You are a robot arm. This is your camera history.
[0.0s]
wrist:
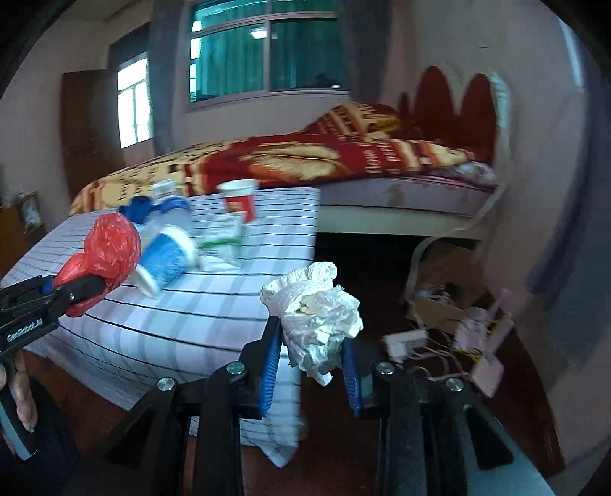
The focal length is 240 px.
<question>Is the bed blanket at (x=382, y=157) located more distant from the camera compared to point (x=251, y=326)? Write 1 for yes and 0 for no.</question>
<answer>1</answer>
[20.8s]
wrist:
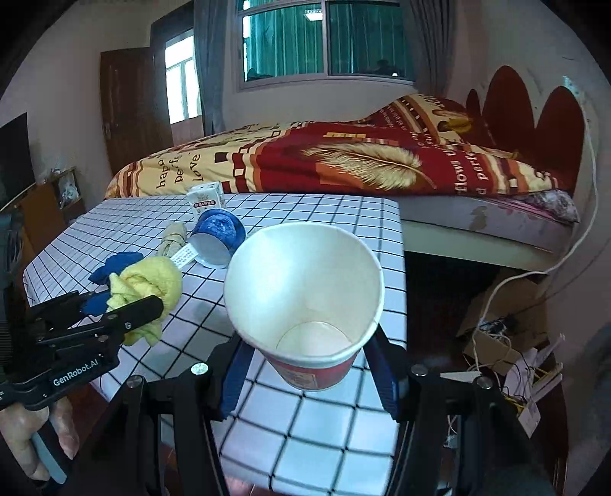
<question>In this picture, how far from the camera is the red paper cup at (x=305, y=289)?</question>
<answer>5.4 inches.</answer>
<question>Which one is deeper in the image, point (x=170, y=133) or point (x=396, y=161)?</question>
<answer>Point (x=170, y=133).</answer>
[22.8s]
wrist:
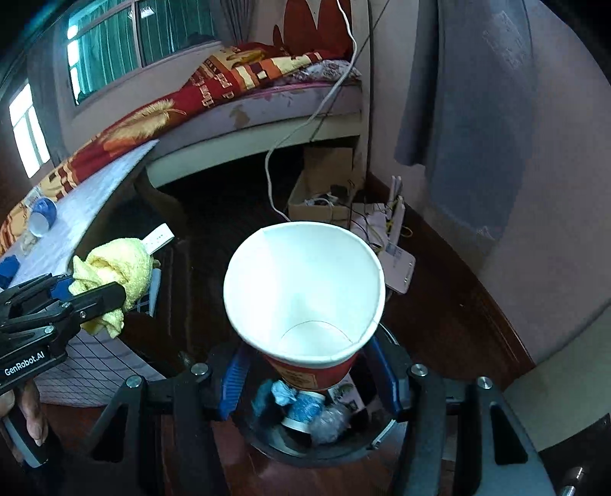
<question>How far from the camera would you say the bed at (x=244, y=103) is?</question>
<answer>22.4 inches.</answer>
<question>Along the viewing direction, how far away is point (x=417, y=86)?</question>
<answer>12.3 inches.</answer>
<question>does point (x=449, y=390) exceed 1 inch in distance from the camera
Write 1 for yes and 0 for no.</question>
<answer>1</answer>
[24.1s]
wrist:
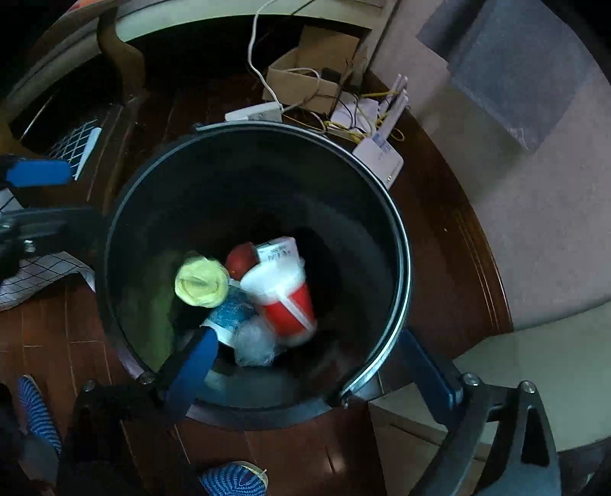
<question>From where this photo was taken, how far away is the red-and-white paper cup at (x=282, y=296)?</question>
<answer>9.6 inches.</answer>
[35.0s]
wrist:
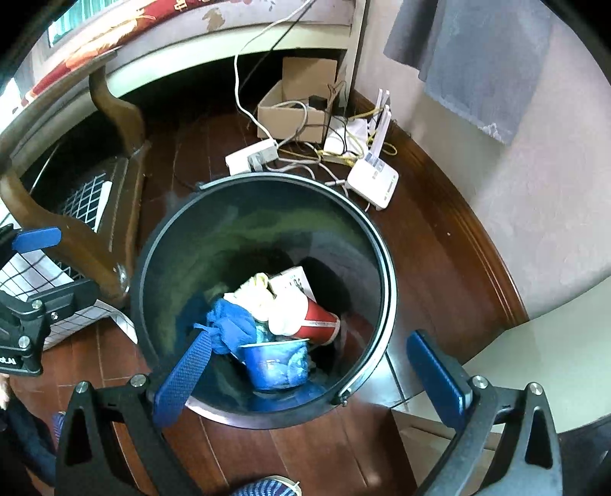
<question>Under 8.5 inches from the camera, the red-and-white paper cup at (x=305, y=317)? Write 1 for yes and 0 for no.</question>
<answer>0</answer>
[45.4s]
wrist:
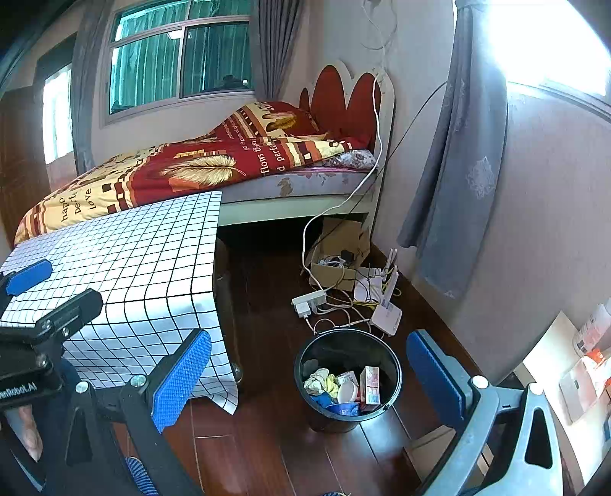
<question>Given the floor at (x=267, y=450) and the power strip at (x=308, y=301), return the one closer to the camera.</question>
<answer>The floor.</answer>
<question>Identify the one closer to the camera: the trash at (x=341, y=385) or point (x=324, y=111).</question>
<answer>The trash at (x=341, y=385).</answer>
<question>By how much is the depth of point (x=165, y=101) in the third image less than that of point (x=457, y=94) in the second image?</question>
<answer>28.6 inches.</answer>
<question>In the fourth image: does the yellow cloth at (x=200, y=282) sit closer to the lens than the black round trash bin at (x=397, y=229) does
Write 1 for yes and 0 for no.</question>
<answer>0</answer>
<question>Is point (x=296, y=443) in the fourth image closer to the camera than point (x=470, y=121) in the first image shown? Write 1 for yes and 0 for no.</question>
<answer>1</answer>
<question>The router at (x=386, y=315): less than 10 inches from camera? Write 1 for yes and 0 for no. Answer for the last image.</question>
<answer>0</answer>
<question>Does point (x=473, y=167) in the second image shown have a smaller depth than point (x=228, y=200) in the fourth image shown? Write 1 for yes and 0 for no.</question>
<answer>0</answer>
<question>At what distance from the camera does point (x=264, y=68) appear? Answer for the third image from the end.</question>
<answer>24.7 inches.</answer>
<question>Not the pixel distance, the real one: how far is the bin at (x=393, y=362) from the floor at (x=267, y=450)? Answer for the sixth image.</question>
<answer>16.3 inches.</answer>
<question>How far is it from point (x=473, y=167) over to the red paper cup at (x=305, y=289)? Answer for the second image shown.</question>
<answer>23.6 inches.</answer>
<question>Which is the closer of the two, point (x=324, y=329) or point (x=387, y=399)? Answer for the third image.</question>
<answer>Point (x=387, y=399).</answer>
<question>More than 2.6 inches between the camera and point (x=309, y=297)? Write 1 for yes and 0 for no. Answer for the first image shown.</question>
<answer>1</answer>
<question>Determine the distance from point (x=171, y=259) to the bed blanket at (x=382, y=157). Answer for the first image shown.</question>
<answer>25.1 inches.</answer>
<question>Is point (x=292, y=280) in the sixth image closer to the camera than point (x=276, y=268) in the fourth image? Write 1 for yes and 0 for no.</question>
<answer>0</answer>
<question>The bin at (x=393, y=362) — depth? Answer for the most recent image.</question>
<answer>19.0 inches.</answer>
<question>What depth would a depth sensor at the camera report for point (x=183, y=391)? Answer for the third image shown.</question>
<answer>2.5 inches.</answer>
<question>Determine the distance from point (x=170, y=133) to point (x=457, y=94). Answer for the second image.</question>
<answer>121.1 inches.</answer>
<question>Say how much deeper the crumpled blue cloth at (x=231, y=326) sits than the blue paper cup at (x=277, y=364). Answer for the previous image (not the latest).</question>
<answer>1.8 inches.</answer>
